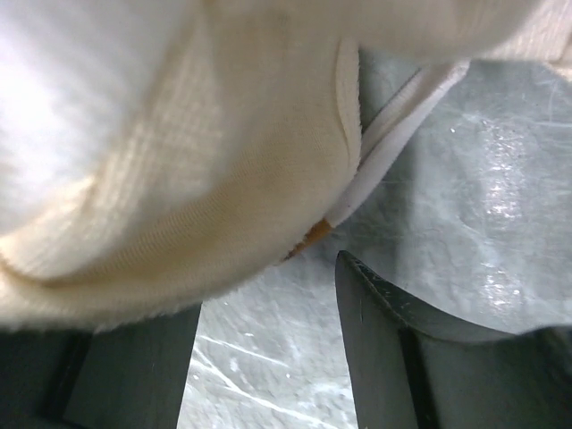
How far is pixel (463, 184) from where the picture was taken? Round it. 13cm.
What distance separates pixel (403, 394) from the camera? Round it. 7cm.
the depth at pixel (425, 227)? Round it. 14cm.
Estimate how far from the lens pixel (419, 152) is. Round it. 13cm.
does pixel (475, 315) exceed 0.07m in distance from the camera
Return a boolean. True
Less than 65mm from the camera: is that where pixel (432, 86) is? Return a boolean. False
